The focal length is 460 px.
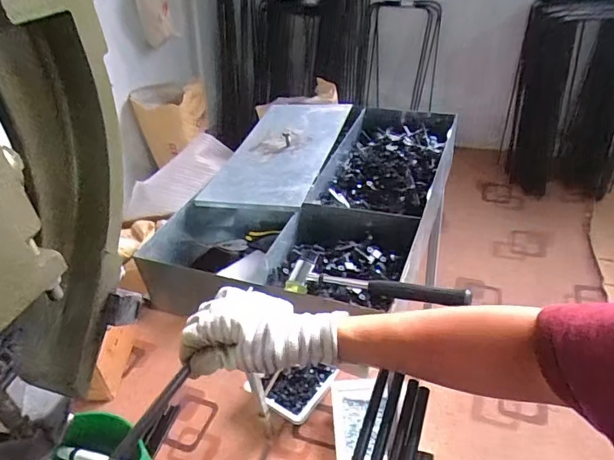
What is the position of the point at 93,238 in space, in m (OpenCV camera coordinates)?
(-0.131, 0.005, 0.285)

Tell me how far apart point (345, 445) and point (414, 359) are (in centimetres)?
109.2

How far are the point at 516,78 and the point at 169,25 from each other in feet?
5.235

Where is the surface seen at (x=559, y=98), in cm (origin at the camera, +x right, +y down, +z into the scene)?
(116.0, -60.5, 212.9)

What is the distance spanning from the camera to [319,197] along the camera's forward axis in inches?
34.59

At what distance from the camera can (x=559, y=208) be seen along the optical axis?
226.8cm

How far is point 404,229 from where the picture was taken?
768 mm

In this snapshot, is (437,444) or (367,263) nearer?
(367,263)

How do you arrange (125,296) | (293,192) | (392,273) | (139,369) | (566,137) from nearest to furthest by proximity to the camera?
1. (125,296)
2. (392,273)
3. (293,192)
4. (139,369)
5. (566,137)

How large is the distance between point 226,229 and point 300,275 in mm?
274

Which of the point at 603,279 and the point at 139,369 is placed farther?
the point at 603,279

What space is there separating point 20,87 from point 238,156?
0.709m

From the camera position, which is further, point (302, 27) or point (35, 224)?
point (302, 27)

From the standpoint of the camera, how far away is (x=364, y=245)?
29.16 inches

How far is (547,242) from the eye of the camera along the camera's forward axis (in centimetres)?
201.8

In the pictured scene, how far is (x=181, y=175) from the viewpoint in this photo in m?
2.119

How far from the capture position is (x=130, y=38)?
7.253ft

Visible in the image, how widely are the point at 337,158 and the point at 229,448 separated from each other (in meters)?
0.995

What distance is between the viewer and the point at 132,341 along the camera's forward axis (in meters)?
1.768

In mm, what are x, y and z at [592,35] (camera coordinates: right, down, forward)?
(1176, -800, 1907)

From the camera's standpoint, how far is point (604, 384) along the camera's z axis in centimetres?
28.1

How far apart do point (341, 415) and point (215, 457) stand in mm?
404

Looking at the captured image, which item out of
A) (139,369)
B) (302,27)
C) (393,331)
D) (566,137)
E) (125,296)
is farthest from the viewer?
(302,27)
